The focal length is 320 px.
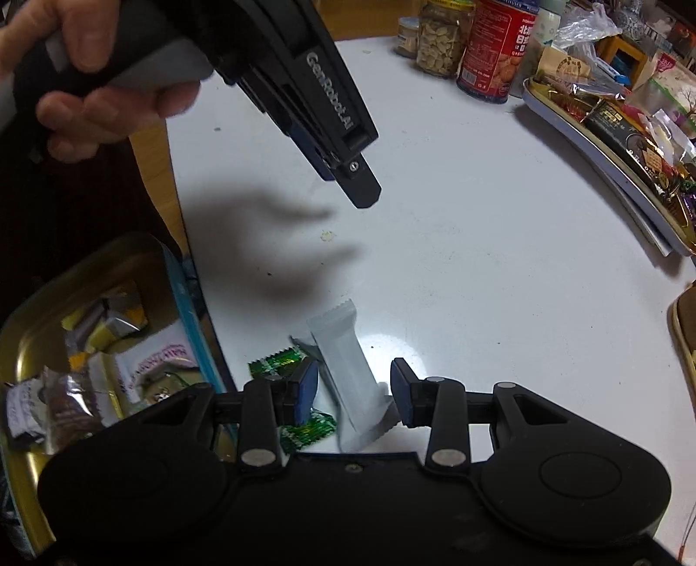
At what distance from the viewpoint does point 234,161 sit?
27.7 centimetres

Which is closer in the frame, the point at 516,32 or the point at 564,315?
the point at 564,315

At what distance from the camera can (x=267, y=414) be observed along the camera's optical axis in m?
0.07

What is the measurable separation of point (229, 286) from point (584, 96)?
0.44 meters

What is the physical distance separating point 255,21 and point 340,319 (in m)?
0.17

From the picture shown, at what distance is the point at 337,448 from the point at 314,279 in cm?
11.3

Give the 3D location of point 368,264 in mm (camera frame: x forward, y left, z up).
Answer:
(232, -8, 17)

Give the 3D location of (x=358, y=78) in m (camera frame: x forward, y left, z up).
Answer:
(0.360, -0.001, 0.271)

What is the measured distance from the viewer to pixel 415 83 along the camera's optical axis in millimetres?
362

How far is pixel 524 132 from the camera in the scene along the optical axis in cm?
33.1

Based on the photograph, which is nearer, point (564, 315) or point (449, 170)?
point (564, 315)

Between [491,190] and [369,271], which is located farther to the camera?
[491,190]

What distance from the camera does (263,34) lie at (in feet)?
0.21

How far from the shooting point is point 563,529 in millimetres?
32

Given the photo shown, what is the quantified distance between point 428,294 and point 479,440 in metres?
0.10

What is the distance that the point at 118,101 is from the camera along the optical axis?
71 mm

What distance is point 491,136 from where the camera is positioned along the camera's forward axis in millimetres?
317
